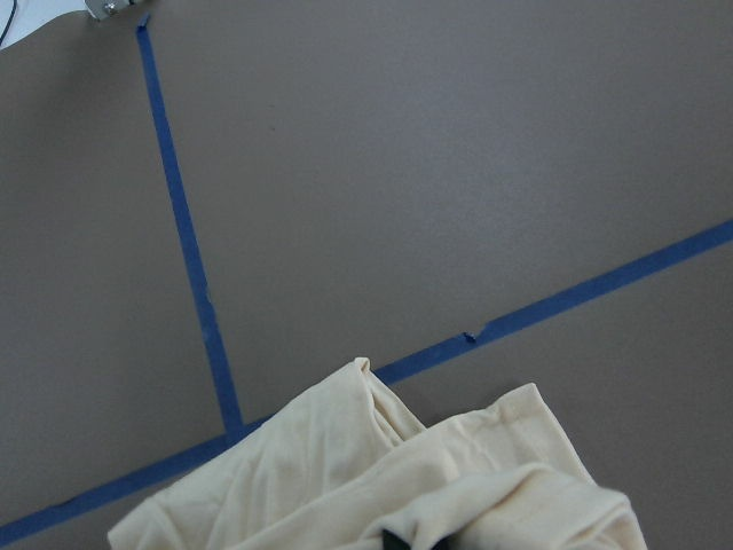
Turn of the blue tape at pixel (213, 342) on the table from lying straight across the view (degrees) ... 71
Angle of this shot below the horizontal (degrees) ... 61
